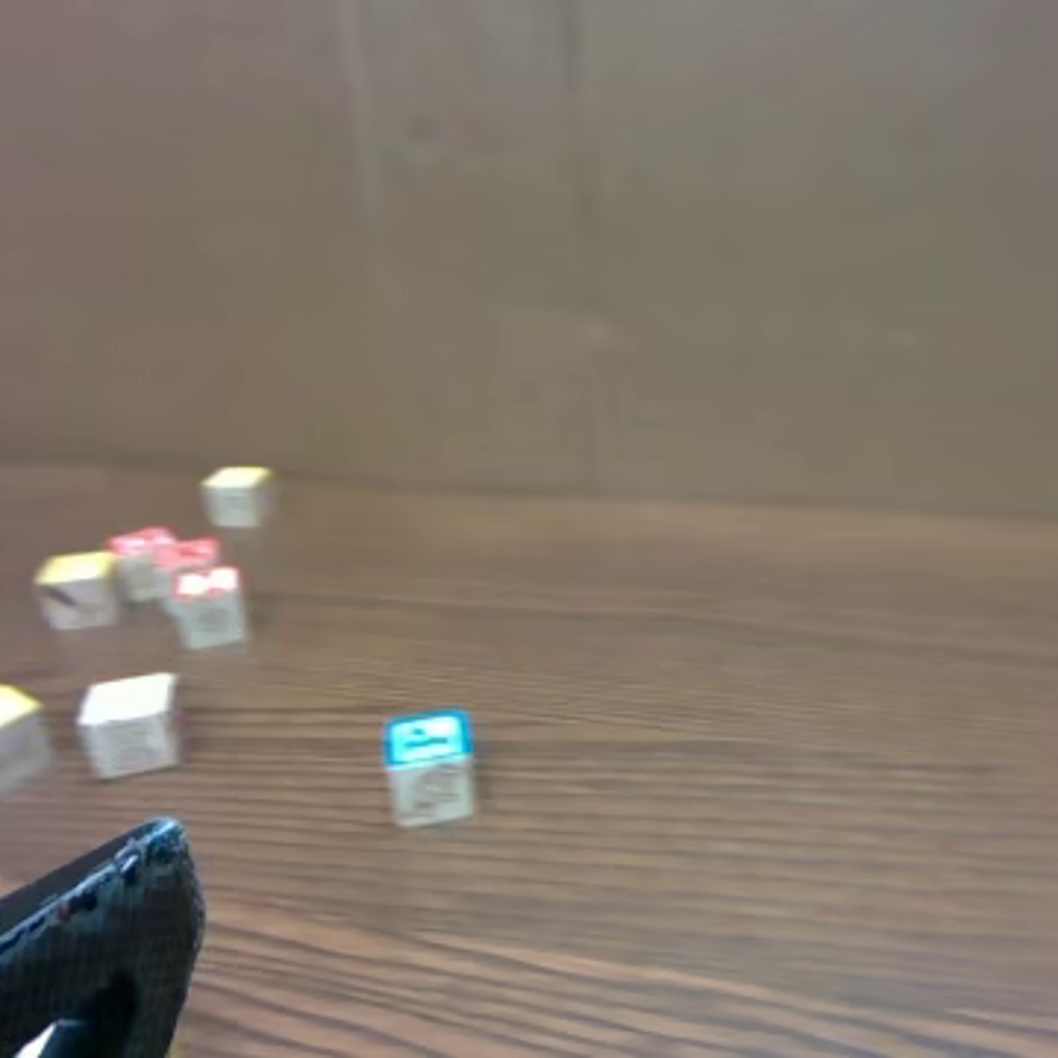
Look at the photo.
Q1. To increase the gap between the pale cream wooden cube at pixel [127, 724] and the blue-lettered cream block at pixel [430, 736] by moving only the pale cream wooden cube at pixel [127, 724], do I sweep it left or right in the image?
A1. Left

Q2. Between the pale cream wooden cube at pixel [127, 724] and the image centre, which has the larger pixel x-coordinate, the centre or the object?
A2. The centre

